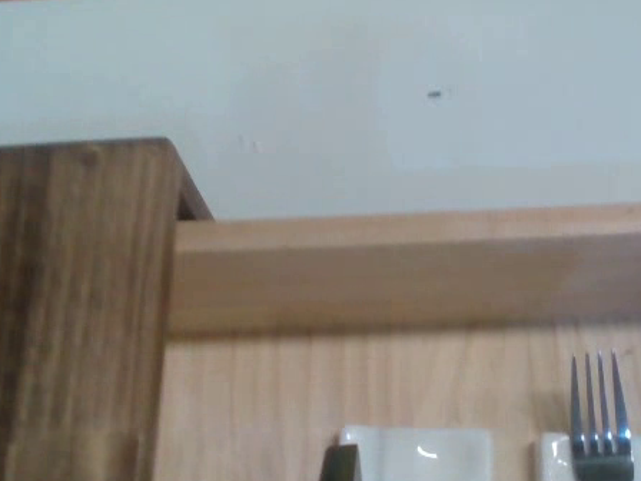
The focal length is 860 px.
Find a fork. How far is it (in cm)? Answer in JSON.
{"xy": [601, 455], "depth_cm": 39.7}
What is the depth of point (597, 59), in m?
0.543
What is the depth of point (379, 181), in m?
0.517
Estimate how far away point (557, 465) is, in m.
0.401
